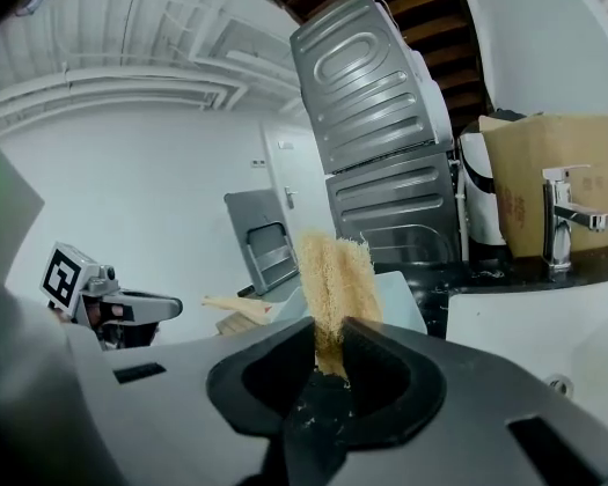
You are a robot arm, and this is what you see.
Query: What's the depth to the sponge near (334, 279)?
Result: around 10.4 centimetres
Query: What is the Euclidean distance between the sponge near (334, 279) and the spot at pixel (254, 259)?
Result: around 179.9 centimetres
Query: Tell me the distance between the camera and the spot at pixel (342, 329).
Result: around 10.0 centimetres
